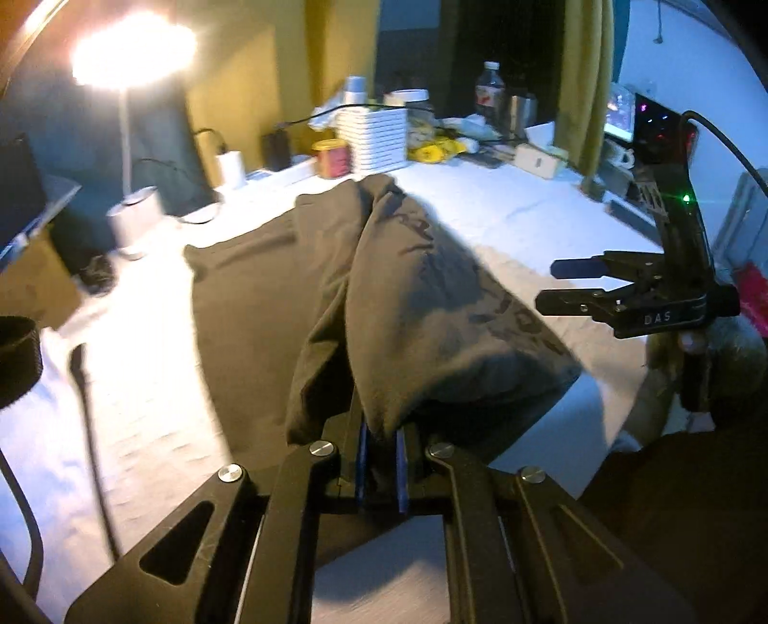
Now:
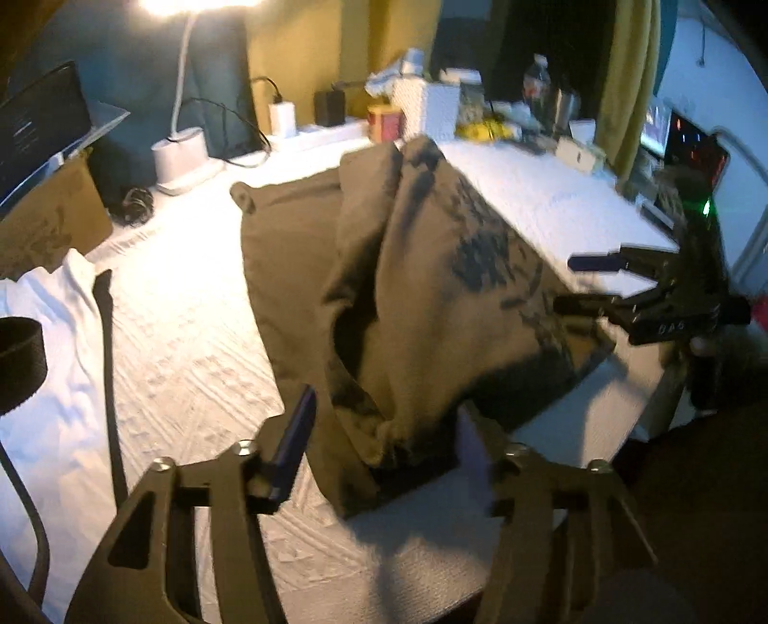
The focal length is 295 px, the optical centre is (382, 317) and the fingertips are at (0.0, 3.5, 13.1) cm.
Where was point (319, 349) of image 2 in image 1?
[274, 418]
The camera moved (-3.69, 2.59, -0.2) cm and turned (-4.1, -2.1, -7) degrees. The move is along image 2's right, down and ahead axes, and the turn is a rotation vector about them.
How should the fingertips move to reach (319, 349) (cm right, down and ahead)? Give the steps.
In image 1: (274, 418)
Lens distortion: too large to triangulate
Estimated depth ≈ 17.2 cm
Right of the camera = (x − centre x) × depth / focal length = (319 − 382) × 17.2 / 295 = -3.7 cm
Down from the camera = (y − centre y) × depth / focal length = (349 − 317) × 17.2 / 295 = 1.9 cm
Offset = (right, down, depth) − fingertips = (-3.7, 1.9, 17.2) − (0.0, 3.5, 13.1) = (-3.7, -1.6, 4.1) cm
Between the fingers? no
